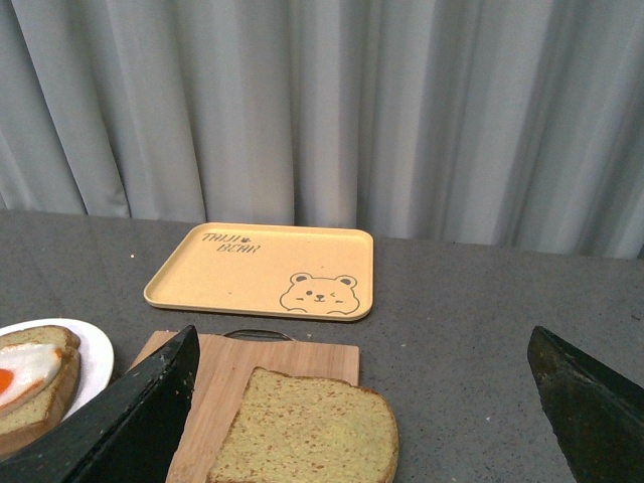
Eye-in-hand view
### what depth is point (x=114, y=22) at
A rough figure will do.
54cm

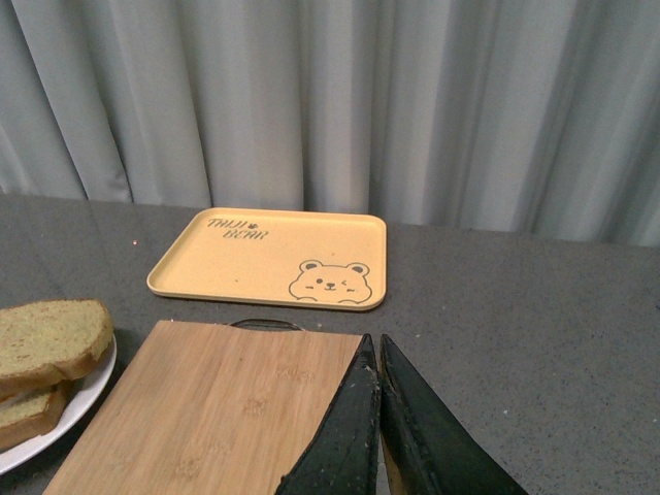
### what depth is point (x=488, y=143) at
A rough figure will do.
62cm

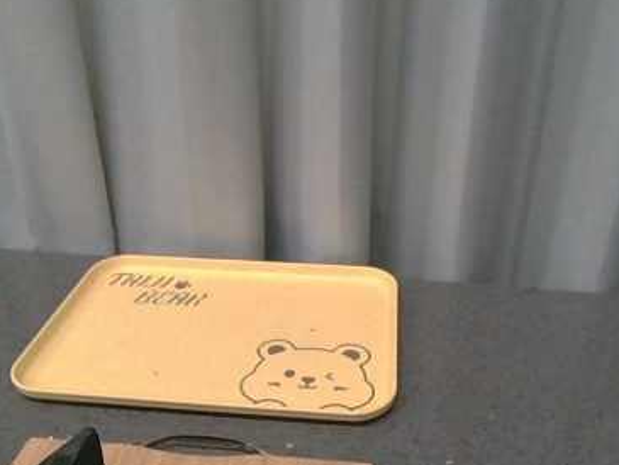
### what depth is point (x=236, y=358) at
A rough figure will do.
56cm

